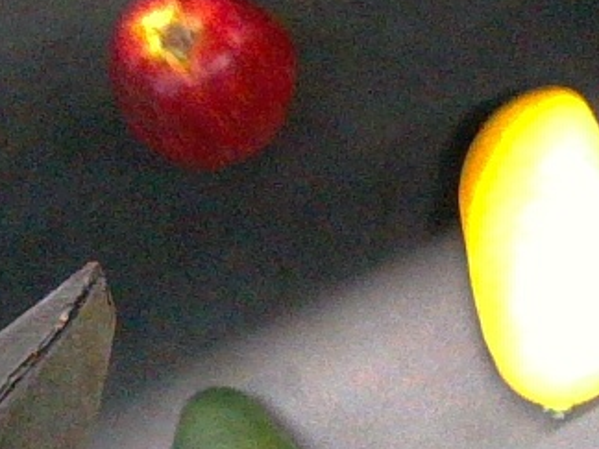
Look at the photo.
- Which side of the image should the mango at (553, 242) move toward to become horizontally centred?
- Left.
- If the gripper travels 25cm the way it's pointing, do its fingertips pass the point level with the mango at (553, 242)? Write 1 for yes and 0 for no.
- 1
